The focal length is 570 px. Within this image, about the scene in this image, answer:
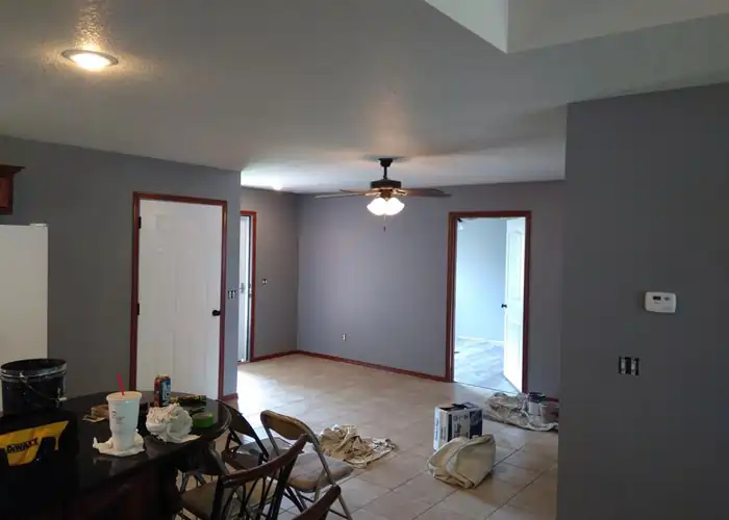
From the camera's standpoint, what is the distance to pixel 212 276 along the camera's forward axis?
560 centimetres

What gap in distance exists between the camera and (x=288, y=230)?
8266 mm

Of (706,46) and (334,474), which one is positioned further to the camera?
(334,474)

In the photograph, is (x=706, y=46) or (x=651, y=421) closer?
(x=706, y=46)

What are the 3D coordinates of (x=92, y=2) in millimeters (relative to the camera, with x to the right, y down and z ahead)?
(-837, -792, 1746)

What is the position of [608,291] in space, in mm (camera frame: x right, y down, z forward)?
(1224, 159, 2848)

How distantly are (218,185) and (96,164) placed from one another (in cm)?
121

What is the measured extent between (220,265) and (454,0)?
430 cm

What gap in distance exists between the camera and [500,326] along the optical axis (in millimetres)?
9633

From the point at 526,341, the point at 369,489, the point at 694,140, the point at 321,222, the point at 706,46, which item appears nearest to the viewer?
the point at 706,46

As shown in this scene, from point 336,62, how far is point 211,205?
3.52 m

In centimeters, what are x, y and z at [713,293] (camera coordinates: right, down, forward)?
(158, 15, 257)

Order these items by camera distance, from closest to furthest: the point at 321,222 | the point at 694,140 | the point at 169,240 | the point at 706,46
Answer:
1. the point at 706,46
2. the point at 694,140
3. the point at 169,240
4. the point at 321,222

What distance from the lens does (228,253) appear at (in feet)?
18.8

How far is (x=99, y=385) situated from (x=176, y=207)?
1.68 m

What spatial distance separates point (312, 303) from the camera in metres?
8.28

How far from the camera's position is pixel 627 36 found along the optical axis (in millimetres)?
2008

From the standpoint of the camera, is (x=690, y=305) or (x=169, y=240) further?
(x=169, y=240)

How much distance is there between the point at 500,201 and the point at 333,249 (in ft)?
8.38

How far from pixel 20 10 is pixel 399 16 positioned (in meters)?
1.22

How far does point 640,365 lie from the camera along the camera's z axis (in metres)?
2.75

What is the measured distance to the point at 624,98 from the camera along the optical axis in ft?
9.07

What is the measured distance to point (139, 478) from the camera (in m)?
2.01
